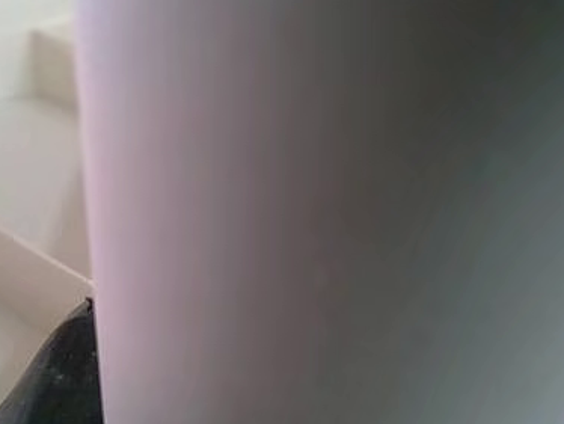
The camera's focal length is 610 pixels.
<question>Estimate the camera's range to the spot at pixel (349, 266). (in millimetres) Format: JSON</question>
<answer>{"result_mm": 49}</answer>
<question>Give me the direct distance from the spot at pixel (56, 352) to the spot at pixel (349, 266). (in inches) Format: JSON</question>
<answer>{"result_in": 1.4}</answer>
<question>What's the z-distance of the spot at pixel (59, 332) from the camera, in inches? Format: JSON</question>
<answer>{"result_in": 2.7}</answer>
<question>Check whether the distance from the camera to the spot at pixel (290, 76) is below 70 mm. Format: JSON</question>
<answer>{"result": true}</answer>
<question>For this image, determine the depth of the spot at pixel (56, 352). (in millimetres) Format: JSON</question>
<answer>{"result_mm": 65}</answer>
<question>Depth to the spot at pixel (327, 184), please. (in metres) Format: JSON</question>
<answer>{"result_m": 0.046}</answer>
